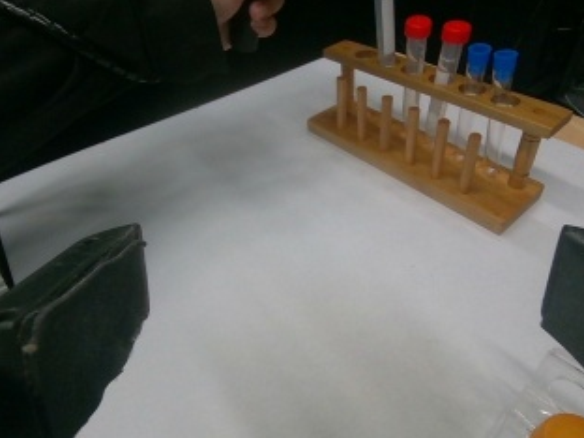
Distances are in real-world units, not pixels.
straight-line distance pixel (x=433, y=141) to pixel (x=27, y=285) - 39.7cm
pixel (x=242, y=382) depth - 26.0cm
pixel (x=362, y=358) depth estimate - 26.3cm
depth at pixel (x=433, y=141) - 40.5cm
